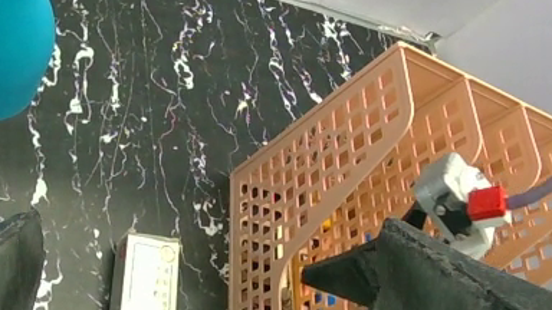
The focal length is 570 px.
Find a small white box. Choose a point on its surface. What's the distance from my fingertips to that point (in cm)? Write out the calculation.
Where the fingertips would meet: at (207, 227), depth ≈ 14.9 cm
Small white box: at (145, 270), depth ≈ 52.7 cm
Ahead = object depth - fingertip depth = 52.7 - 14.9 = 37.8 cm
Right of the fingertips ≈ -6.2 cm
Down from the fingertips ≈ 8.8 cm
Total distance = sqrt(ahead^2 + right^2 + down^2) = sqrt(37.8^2 + (-6.2)^2 + 8.8^2) = 39.3 cm
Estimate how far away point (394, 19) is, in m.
1.031
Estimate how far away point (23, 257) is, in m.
0.134
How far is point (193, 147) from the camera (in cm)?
66.5
